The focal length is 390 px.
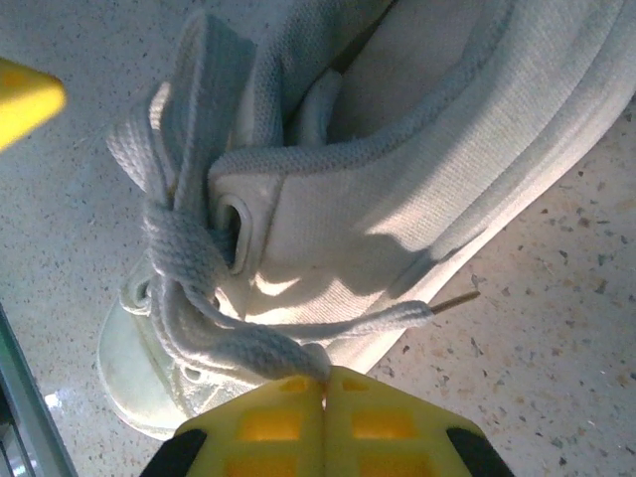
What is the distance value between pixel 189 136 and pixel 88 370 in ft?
0.804

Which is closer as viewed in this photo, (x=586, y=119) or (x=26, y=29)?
(x=586, y=119)

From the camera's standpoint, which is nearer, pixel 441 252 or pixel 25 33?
pixel 441 252

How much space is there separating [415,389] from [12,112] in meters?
0.164

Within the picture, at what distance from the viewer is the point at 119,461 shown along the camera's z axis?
24.1cm

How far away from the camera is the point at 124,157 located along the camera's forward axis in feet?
0.304

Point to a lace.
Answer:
(238, 343)

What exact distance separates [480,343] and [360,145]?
0.096m

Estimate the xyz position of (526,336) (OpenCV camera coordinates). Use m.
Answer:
(0.070, 0.032, 0.131)

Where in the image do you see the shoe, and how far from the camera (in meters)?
(418, 180), 0.084 meters

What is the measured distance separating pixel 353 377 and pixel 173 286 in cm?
4.4

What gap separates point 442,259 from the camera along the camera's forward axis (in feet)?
0.380

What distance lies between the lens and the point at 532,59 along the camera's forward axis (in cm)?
7.6

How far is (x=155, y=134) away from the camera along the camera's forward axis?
89mm

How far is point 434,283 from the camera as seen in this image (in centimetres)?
12.8

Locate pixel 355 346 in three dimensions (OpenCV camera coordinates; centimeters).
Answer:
(1.2, 3.4, 12.6)

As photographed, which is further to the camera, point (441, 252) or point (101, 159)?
point (101, 159)

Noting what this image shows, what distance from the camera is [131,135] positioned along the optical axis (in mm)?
90

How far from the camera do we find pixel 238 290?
0.100 meters
